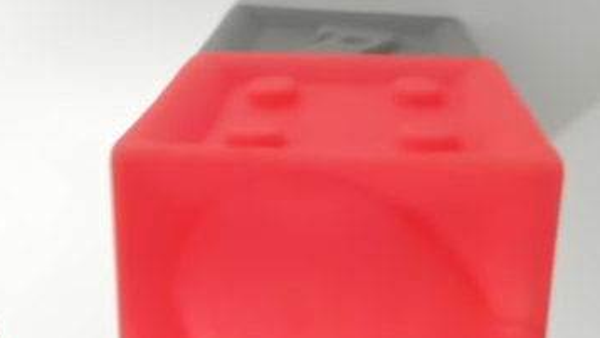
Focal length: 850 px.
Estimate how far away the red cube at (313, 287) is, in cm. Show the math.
Real size: about 5.3 cm
Endpoints: (120, 287), (548, 287)
Size in pixels = 548 - 120 = 428 px
Depth = focal length * real size / size in pixels = 850 * 5.3 / 428 = 10.5 cm
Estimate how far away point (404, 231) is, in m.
0.103
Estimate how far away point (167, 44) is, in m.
0.205
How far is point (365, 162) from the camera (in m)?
0.101
